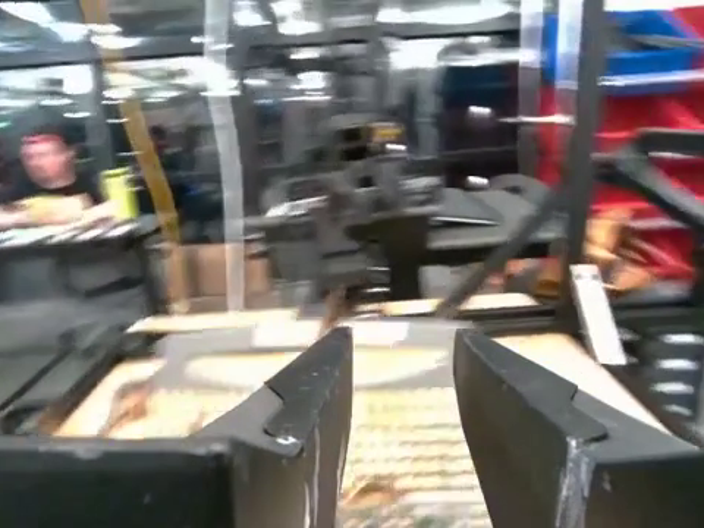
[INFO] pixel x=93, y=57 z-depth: 3.19 m.
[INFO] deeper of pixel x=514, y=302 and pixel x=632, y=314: Pixel x=514, y=302.
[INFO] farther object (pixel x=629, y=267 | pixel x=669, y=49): Pixel x=669, y=49.
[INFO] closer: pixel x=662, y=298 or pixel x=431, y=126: Pixel x=662, y=298.
